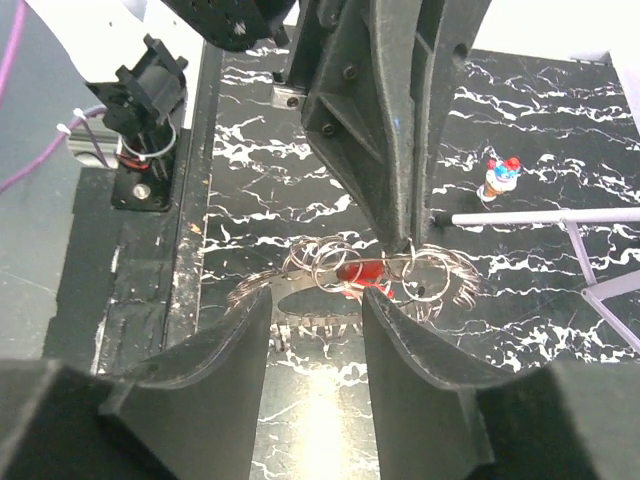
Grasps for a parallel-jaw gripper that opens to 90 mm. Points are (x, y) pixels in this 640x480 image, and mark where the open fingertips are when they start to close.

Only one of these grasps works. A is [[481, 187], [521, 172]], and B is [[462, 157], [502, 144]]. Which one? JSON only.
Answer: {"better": "A", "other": "misses"}

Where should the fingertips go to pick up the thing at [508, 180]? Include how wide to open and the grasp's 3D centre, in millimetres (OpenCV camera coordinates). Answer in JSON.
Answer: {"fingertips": [[475, 160], [525, 191]], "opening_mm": 79, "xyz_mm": [241, -92, 524]}

